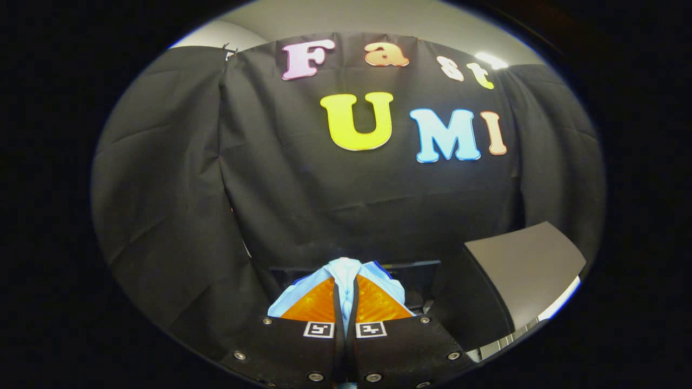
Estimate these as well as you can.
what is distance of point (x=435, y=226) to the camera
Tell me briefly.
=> Maybe 868 millimetres.
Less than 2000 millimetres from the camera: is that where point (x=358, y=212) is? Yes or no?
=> yes
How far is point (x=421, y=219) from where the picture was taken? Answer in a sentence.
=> Its depth is about 858 millimetres.
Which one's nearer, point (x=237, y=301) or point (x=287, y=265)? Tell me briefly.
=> Point (x=237, y=301), it seems.
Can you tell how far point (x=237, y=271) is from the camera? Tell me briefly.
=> About 564 millimetres.
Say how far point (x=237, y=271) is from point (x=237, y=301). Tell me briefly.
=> Estimated: 159 millimetres.
